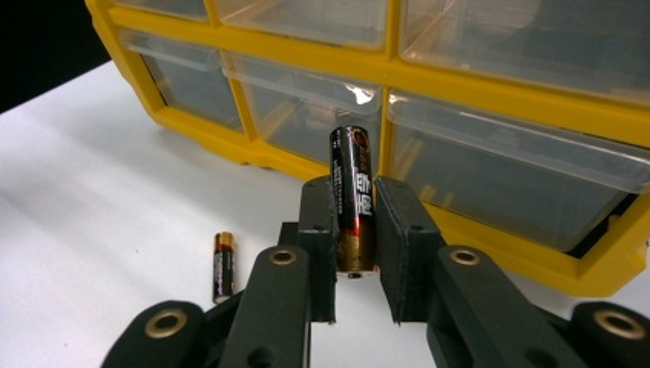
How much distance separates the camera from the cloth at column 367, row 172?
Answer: not visible
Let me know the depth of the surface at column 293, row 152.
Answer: 10.5 in
